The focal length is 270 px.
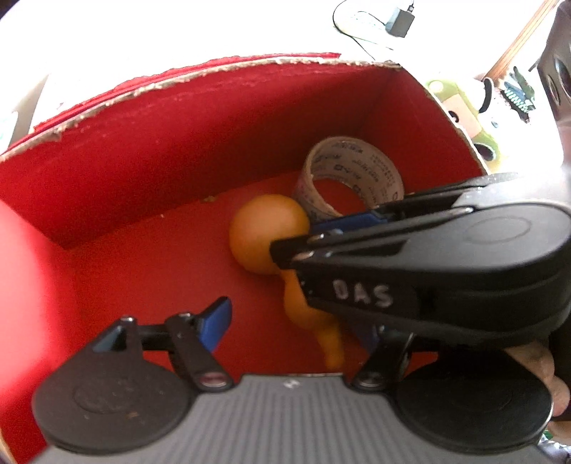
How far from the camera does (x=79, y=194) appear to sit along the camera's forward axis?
12.5 centimetres

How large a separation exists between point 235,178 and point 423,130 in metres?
0.150

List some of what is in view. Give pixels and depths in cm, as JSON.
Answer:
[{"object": "box", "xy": [178, 131], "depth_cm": 13.3}]

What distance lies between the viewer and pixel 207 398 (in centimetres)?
5.0

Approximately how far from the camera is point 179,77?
0.336ft

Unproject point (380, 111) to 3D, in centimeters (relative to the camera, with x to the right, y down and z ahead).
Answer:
(7.0, -10.1, 19.0)

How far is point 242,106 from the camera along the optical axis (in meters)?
0.141

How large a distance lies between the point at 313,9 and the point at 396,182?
53.5cm

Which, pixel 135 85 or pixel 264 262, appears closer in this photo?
pixel 135 85

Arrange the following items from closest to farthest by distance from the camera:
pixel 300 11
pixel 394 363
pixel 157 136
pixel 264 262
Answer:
1. pixel 394 363
2. pixel 157 136
3. pixel 264 262
4. pixel 300 11

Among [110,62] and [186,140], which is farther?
[110,62]

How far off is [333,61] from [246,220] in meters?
0.115

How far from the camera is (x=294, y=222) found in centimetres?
17.0

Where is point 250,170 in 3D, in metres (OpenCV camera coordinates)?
(-0.035, -0.053, 0.207)

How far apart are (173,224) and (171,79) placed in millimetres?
124

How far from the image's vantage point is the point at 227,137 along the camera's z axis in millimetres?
159

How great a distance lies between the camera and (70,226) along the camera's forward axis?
14.3cm

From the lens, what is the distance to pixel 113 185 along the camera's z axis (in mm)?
139
